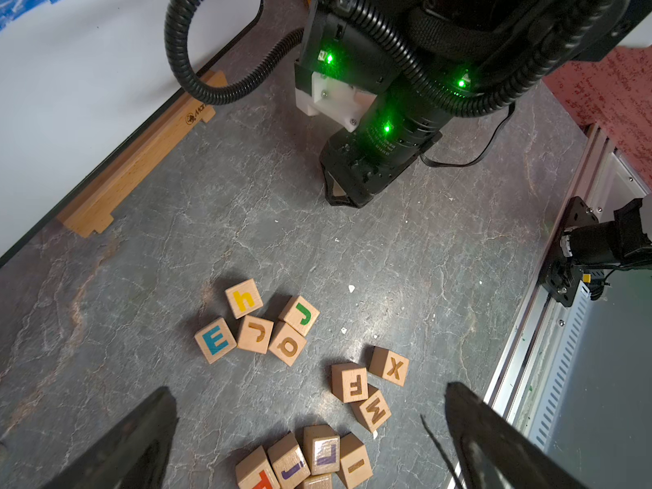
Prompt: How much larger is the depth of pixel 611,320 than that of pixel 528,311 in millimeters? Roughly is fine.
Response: 71

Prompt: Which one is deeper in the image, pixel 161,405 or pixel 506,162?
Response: pixel 506,162

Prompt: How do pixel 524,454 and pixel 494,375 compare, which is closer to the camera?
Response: pixel 524,454

